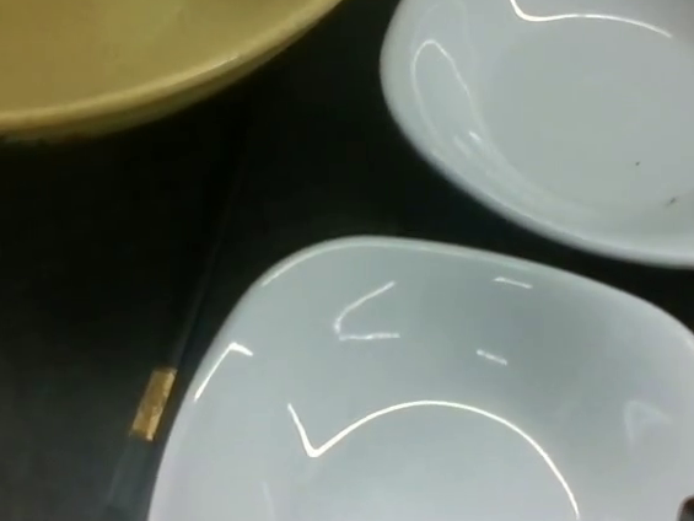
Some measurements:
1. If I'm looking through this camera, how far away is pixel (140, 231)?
Its depth is about 31.1cm.
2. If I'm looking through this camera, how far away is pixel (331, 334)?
Its depth is about 27.2cm.
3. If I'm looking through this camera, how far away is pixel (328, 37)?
Its depth is about 34.3cm.
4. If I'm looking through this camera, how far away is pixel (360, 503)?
Its depth is about 26.9cm.
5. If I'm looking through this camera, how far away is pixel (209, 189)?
Its depth is about 31.7cm.
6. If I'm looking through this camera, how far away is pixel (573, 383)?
Its depth is about 27.1cm.
